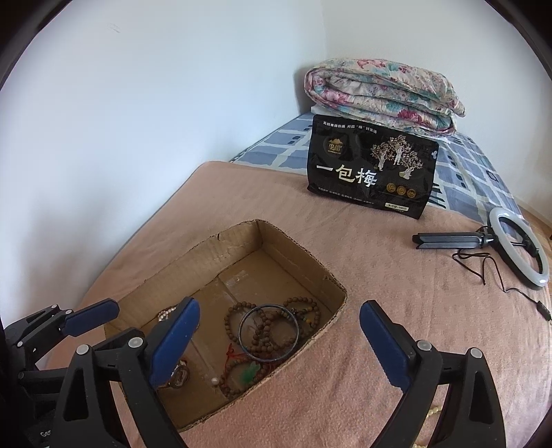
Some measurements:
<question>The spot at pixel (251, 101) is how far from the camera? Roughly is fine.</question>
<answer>0.60 m</answer>
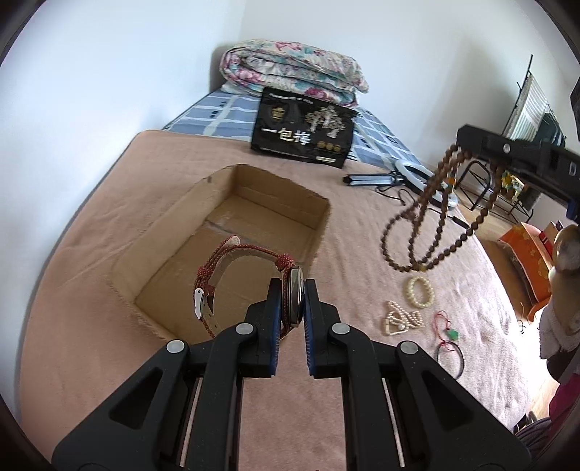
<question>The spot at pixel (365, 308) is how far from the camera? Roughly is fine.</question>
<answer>0.28 m</answer>
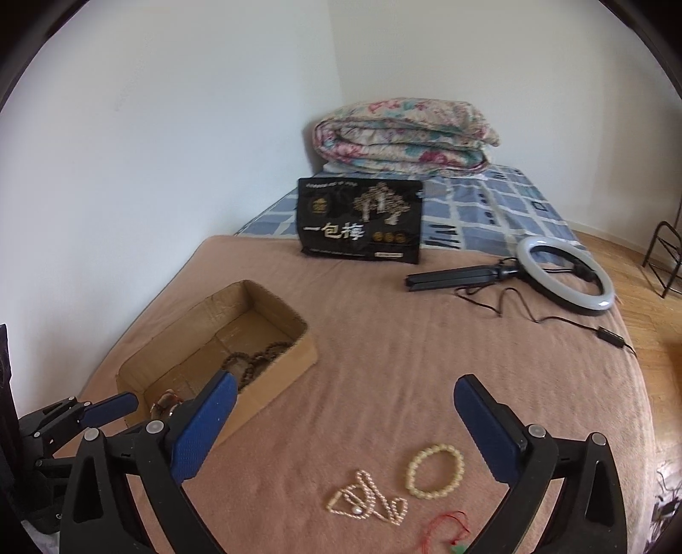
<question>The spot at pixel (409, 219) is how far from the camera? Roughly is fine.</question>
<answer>0.43 m</answer>
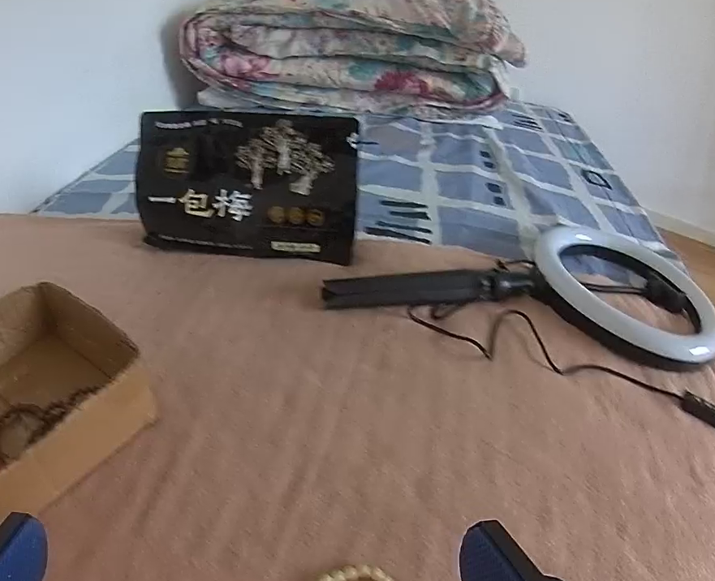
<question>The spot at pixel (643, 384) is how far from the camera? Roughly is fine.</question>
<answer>0.42 m</answer>
